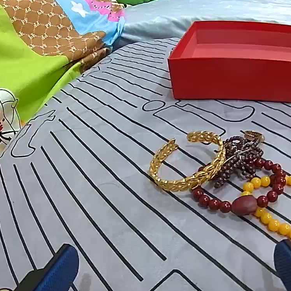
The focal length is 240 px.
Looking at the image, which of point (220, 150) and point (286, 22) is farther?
point (286, 22)

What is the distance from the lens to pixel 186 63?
23.4 cm

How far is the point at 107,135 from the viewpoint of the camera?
0.24 metres

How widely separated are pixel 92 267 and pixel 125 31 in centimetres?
58.9

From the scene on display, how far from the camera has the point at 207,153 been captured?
19.3 centimetres

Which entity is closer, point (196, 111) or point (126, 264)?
point (126, 264)

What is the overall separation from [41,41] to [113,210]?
1.461ft

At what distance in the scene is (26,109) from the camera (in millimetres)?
383

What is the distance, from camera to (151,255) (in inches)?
5.22

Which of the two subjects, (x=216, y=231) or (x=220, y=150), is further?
(x=220, y=150)

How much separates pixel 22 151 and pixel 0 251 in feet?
0.43

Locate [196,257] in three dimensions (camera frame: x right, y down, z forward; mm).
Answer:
(29, 64, 125)

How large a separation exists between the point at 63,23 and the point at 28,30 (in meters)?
0.10

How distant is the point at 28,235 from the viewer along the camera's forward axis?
0.529ft

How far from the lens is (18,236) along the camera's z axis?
0.531ft

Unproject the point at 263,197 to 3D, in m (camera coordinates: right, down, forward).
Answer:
(0.073, 0.032, 0.133)

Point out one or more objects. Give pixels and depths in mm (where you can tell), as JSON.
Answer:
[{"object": "open red box", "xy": [268, 78], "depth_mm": 218}, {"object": "gold cuff", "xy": [188, 164], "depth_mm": 187}, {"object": "dark red bead bracelet", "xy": [237, 189]}]

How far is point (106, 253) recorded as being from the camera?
140 mm
